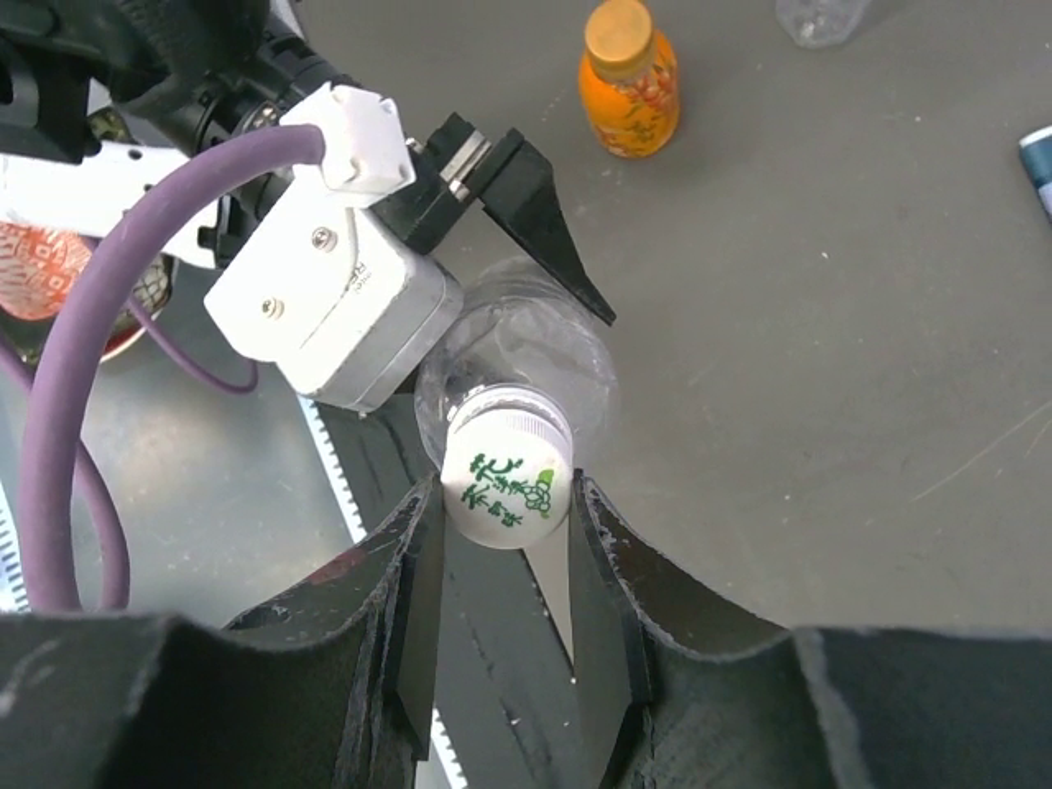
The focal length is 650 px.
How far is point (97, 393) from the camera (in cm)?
59.9
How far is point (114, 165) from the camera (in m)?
0.360
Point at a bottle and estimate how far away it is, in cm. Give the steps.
Location: (627, 74)
Edges: (578, 82), (675, 75)
Apparent size = √((675 − 578)² + (82 − 75)²) = 97 px
Physical size ≈ 6.0 cm
Distance = focal length × physical size ÷ apparent size = 650 × 6.0 ÷ 97 = 40.2 cm
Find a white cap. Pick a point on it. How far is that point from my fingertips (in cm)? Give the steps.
Where the fingertips would meet: pixel (509, 487), depth ≈ 14.9 cm
White cap: pixel (510, 444), depth ≈ 13.5 cm
Ahead = object depth − fingertip depth = 13.5 − 14.9 = -1.4 cm
Right of the fingertips ≈ 0.0 cm
Down from the fingertips ≈ -1.1 cm
Distance = √(ahead² + right² + down²) = √((-1.4)² + 0.0² + (-1.1)²) = 1.8 cm
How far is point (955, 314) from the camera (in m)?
0.420
